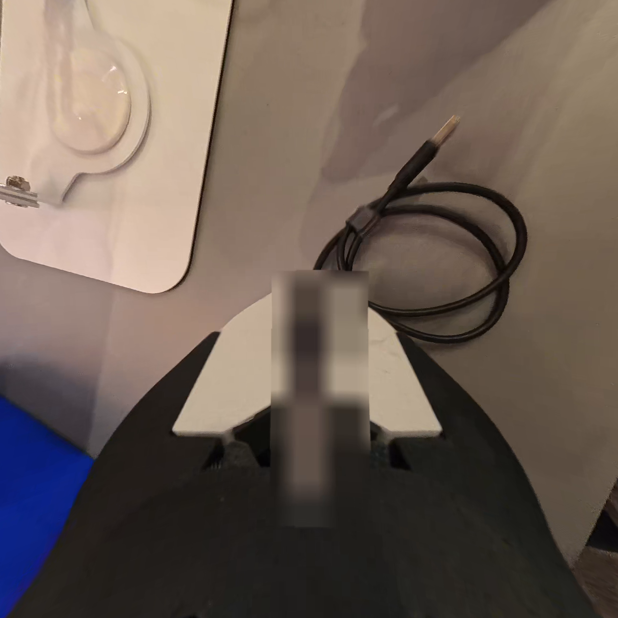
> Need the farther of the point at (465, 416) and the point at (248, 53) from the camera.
The point at (248, 53).
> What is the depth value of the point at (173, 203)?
0.17 metres.
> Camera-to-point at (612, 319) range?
0.14 metres.
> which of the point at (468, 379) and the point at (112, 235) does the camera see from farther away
The point at (112, 235).
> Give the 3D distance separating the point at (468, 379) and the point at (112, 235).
0.26 metres.
